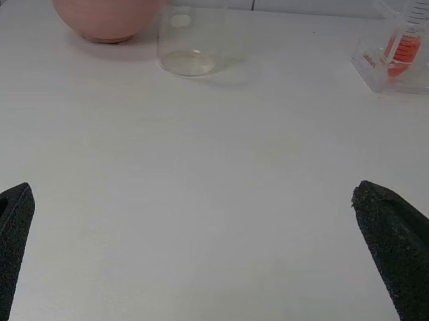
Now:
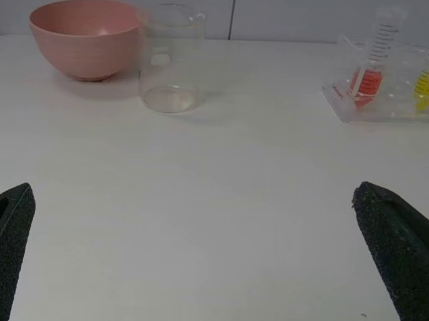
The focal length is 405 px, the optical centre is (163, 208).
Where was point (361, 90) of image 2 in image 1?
[397, 57]
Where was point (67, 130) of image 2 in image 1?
[79, 89]
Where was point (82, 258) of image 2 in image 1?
[92, 215]
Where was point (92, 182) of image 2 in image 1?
[105, 140]
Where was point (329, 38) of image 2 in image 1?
[358, 11]
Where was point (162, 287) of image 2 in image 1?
[178, 248]
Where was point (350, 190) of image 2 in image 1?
[383, 159]
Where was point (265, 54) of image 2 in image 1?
[291, 23]
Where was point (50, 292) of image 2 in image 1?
[55, 248]
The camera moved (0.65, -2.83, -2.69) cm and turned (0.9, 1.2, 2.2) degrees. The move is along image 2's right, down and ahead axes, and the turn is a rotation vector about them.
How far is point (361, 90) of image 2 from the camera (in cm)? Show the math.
Same point in image 1: (397, 57)
Lens distortion: small
With the camera's turn undone = (397, 57) rotated by (-0.9, -1.2, -2.2) degrees = (379, 57)
Parallax in y = 57 − 90 = -33 px
Pixels from centre = 57 − 208 = -151 px
Depth = (focal length × move down − pixels from centre × move ahead) / parallax = (405 × (-2.83) − (-151) × (-2.69)) / (-33) = (-1146.15 − 406.19) / (-33) = -1552.34 / (-33) = 47.0 cm
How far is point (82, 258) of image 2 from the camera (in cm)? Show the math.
Same point in image 1: (92, 215)
Lens distortion: small
With the camera's turn undone = (92, 215) rotated by (-0.9, -1.2, -2.2) degrees = (84, 224)
Parallax in y = 224 − 258 = -34 px
Pixels from centre = 224 − 208 = 16 px
Depth = (focal length × move down − pixels from centre × move ahead) / parallax = (405 × (-2.83) − 16 × (-2.69)) / (-34) = (-1146.15 − (-43.04)) / (-34) = -1103.11 / (-34) = 32.4 cm
